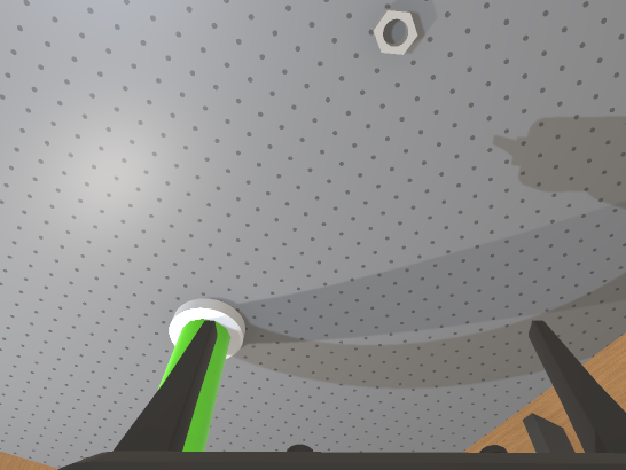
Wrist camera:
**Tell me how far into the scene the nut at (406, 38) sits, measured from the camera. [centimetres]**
~36.2 cm

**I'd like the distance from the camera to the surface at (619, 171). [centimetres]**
~43.4 cm

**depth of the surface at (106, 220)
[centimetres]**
~48.4 cm

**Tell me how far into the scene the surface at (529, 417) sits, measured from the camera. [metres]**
~2.080 m

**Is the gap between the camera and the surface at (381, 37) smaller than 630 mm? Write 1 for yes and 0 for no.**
1

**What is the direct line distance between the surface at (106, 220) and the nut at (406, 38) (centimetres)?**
~35.6 cm

